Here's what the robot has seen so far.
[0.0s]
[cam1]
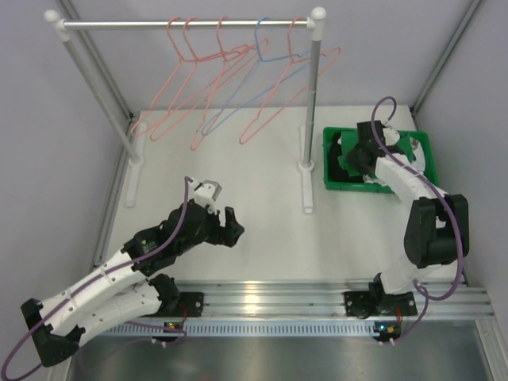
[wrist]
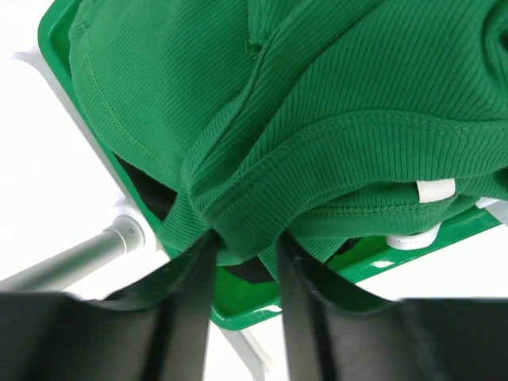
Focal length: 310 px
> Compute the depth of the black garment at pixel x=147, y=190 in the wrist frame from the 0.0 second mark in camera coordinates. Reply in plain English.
Seen from the camera, the black garment at pixel x=147, y=190 in the wrist frame from the 0.0 second mark lies at a depth of 7 in.
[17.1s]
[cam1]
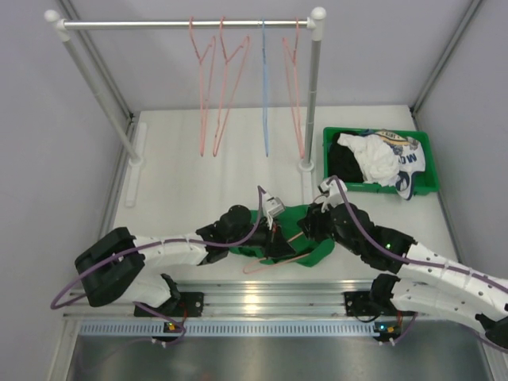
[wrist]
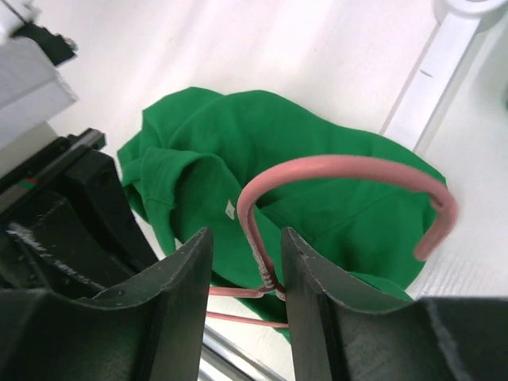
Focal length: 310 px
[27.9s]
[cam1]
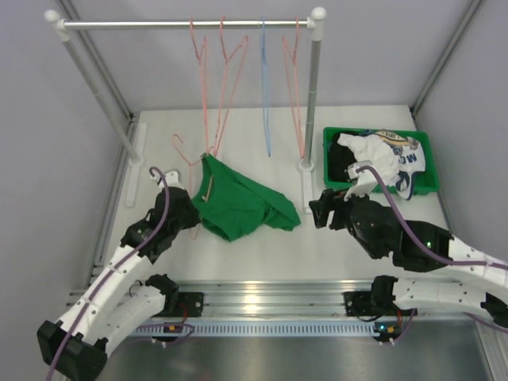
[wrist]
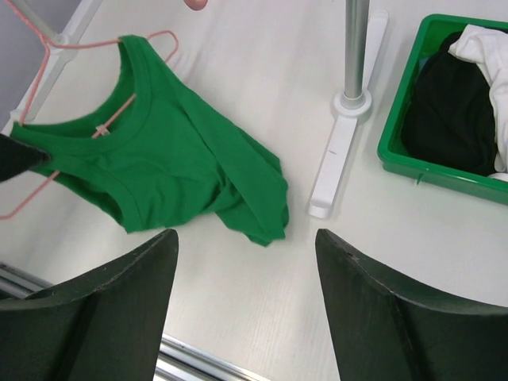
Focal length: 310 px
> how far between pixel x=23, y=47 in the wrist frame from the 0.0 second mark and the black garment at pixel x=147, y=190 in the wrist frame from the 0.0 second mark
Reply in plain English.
The distance of pixel x=23, y=47 in the wrist frame from the 0.0 second mark from the black garment at pixel x=147, y=190 in the wrist frame from the 0.0 second mark is about 9 in.
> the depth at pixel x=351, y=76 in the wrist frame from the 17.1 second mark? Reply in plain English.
In camera coordinates, pixel x=351, y=76 in the wrist frame from the 17.1 second mark has a depth of 13 in.
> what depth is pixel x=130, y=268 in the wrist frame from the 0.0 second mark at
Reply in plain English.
Pixel x=130, y=268 in the wrist frame from the 0.0 second mark has a depth from the camera of 12 in.
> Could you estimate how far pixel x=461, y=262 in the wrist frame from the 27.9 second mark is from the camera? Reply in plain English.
The depth of pixel x=461, y=262 in the wrist frame from the 27.9 second mark is 15 in.
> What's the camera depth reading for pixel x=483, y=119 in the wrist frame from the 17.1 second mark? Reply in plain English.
The camera depth at pixel x=483, y=119 in the wrist frame from the 17.1 second mark is 11 in.
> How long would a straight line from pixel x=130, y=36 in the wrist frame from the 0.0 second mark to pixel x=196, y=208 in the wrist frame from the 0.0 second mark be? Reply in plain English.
The Euclidean distance from pixel x=130, y=36 in the wrist frame from the 0.0 second mark to pixel x=196, y=208 in the wrist frame from the 0.0 second mark measures 3 in.
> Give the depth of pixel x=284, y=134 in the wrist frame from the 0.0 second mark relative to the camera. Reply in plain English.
Pixel x=284, y=134 in the wrist frame from the 0.0 second mark lies at roughly 4 in from the camera.
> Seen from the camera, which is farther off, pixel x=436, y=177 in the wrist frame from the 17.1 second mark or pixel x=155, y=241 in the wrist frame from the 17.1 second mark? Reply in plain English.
Of pixel x=436, y=177 in the wrist frame from the 17.1 second mark and pixel x=155, y=241 in the wrist frame from the 17.1 second mark, the camera is farther from pixel x=155, y=241 in the wrist frame from the 17.1 second mark.
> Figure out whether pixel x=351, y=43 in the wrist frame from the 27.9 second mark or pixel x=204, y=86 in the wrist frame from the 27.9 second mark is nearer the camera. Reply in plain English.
In the depth comparison of pixel x=204, y=86 in the wrist frame from the 27.9 second mark and pixel x=351, y=43 in the wrist frame from the 27.9 second mark, the closer one is pixel x=351, y=43 in the wrist frame from the 27.9 second mark.
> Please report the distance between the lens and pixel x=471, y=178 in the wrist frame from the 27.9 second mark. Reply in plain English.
Pixel x=471, y=178 in the wrist frame from the 27.9 second mark has a depth from the camera of 14 in.
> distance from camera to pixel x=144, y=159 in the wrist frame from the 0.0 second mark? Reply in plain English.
The camera sees pixel x=144, y=159 in the wrist frame from the 0.0 second mark at a depth of 6 in.
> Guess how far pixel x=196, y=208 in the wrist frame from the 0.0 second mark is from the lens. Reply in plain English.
Looking through the camera, pixel x=196, y=208 in the wrist frame from the 0.0 second mark is about 5 in away.
